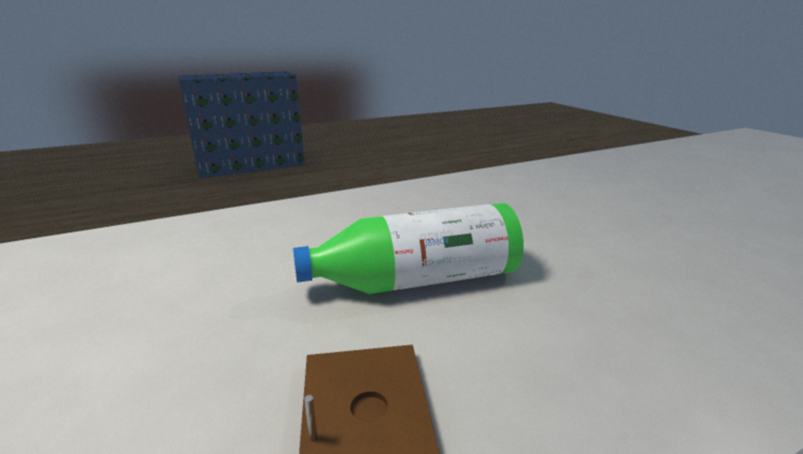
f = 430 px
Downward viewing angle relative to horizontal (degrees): 25
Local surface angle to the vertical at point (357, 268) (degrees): 9
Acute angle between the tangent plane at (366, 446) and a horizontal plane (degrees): 0
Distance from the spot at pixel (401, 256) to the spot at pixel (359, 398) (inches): 4.8
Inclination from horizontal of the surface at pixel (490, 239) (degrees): 61
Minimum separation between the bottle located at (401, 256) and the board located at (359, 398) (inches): 2.5
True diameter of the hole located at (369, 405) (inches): 0.9
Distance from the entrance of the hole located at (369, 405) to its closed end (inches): 0.2
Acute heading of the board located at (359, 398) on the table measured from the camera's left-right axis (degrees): 82
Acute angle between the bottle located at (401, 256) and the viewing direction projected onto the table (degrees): 75
